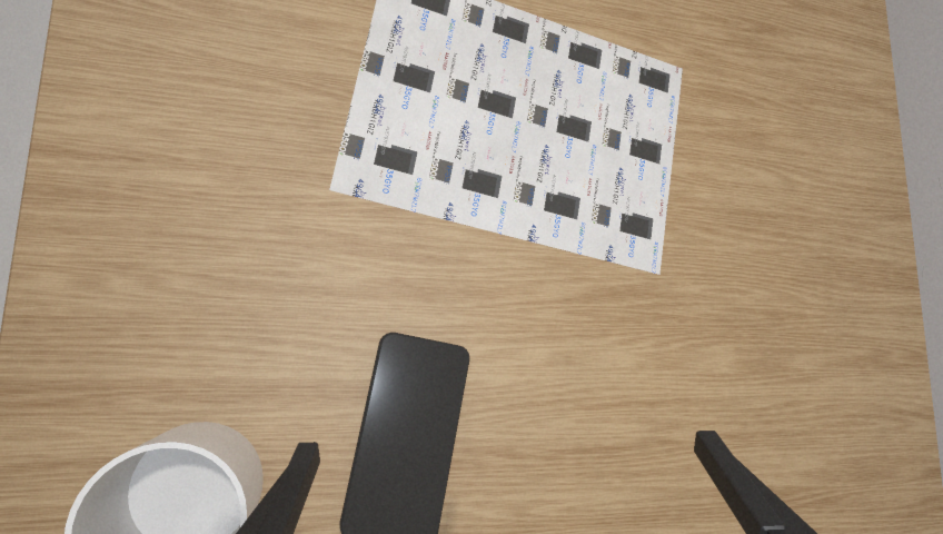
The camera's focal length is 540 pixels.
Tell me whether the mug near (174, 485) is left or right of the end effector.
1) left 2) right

1

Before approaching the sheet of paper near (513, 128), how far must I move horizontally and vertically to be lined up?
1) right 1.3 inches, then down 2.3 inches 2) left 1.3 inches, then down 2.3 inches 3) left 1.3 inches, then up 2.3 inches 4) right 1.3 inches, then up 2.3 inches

4

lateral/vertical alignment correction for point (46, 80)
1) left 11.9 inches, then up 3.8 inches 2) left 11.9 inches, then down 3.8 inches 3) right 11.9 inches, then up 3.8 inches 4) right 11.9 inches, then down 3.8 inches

1

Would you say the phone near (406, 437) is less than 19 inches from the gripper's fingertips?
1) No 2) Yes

2

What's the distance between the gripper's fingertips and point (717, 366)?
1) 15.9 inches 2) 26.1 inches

1

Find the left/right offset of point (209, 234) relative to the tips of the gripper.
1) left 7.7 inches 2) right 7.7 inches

1

